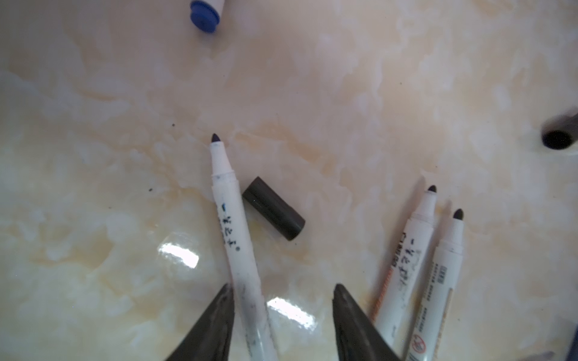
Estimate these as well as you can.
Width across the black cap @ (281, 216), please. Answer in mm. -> About 12 millimetres.
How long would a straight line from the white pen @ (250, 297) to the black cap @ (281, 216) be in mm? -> About 41 millimetres.
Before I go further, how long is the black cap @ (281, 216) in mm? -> About 34 millimetres.
